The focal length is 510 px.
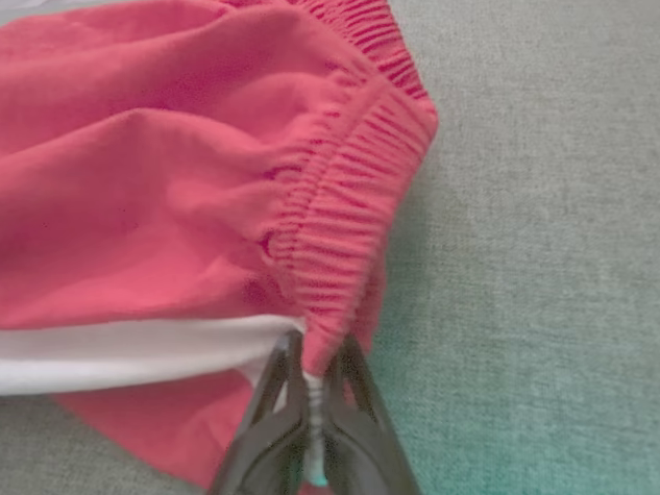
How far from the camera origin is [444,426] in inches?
4.23

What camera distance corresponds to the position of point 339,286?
95 millimetres

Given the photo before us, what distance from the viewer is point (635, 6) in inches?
10.02

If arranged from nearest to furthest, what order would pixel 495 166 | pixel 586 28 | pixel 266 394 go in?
pixel 266 394 < pixel 495 166 < pixel 586 28

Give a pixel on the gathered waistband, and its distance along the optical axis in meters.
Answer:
(351, 170), 0.105 meters

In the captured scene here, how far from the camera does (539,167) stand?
0.533 feet

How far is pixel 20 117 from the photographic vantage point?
5.51 inches

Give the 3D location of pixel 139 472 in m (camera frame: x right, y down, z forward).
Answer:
(-0.042, 0.049, 0.106)

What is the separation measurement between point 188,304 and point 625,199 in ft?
0.406

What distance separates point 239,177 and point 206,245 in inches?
0.65

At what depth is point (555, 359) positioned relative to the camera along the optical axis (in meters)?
0.116

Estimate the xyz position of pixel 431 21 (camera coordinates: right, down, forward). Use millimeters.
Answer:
(47, -105, 253)

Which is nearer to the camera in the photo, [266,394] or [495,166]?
[266,394]

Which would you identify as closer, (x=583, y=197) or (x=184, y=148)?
(x=184, y=148)

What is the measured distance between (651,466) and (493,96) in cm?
13.7

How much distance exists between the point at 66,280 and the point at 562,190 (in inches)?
5.39

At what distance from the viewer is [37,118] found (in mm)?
140

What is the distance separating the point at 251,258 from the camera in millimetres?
106
